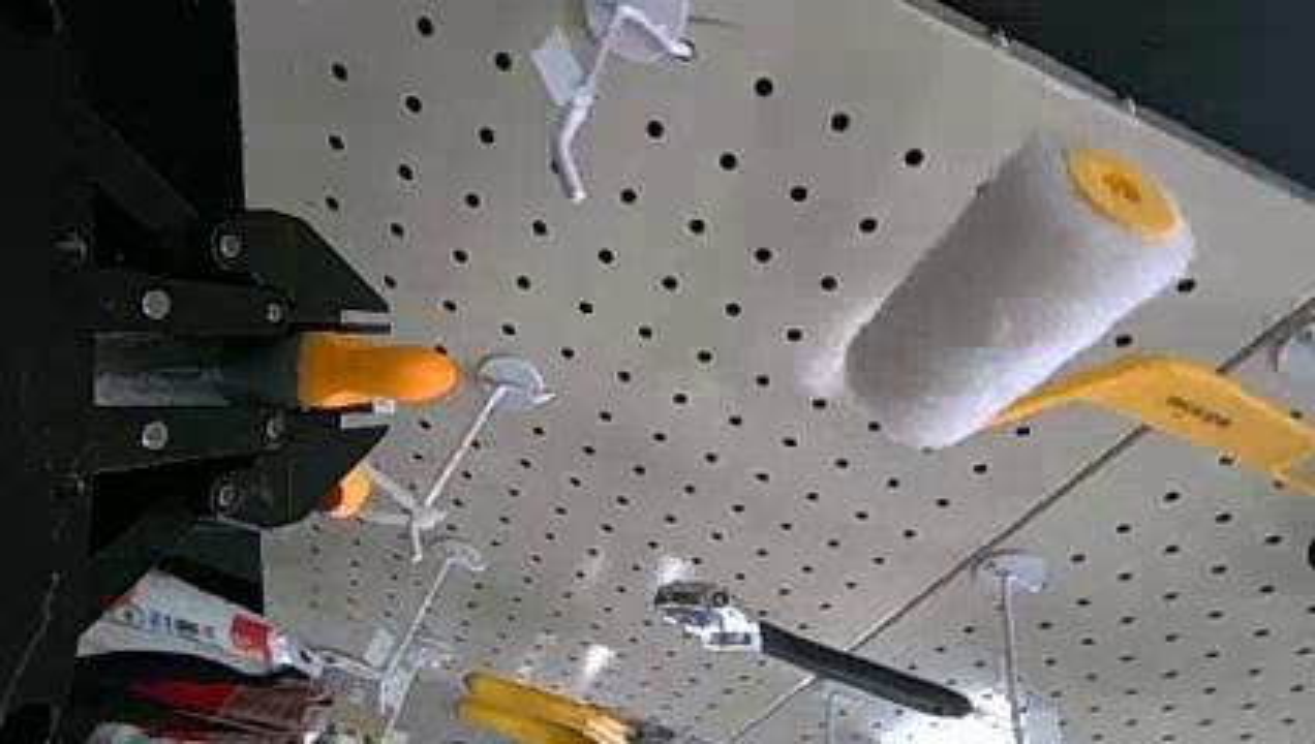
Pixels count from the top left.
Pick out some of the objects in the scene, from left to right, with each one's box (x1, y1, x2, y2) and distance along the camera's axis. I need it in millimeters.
1. white pegboard hook: [409, 356, 558, 564], 328 mm
2. white paint roller: [847, 136, 1194, 446], 132 mm
3. white pegboard hook: [977, 552, 1045, 744], 356 mm

